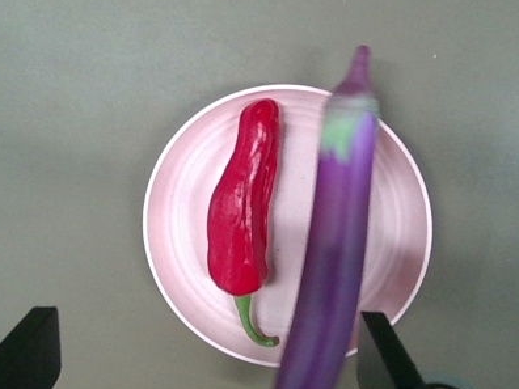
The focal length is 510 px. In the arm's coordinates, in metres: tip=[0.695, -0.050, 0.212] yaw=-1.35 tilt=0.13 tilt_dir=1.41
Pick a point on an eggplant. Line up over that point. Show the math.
Eggplant: pixel (328, 248)
Spot straight below the gripper: (258, 229)
Error right in the image: about 0.046 m
Error up in the image: about -0.006 m
Image right, in the arm's axes = (cos(yaw), sin(yaw)) = (cos(-1.35), sin(-1.35)) = (0.219, -0.976)
Image up, in the arm's axes = (-sin(yaw), cos(yaw)) = (0.976, 0.219)
Move = error right * image right + error up * image up = 0.046 * (0.219, -0.976) + (-0.006) * (0.976, 0.219) = (0.004, -0.046) m
New position = tip + move = (0.695, -0.050) + (0.004, -0.046) = (0.699, -0.096) m
Distance to move = sqrt(0.004^2 + (-0.046)^2) = 0.046 m
Lined up before the move (within 0.02 m)? 0.046 >= 0.02, so no
